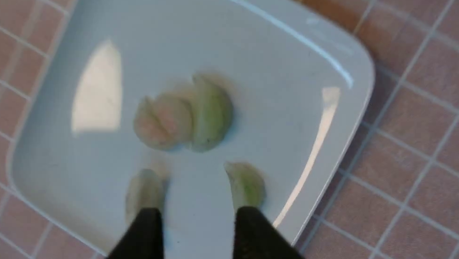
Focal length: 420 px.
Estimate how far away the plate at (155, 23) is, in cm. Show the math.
Physical span ≈ 24.8 cm
Edge pixels: (55, 54), (322, 193)
Span in the image = √((322 - 55)² + (193 - 54)²) = 301 px
Depth = focal length × physical span / span in the image = 420 × 24.8 / 301 = 34.6 cm
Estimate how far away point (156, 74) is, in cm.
35.6
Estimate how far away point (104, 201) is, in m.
0.368
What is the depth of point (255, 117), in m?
0.347
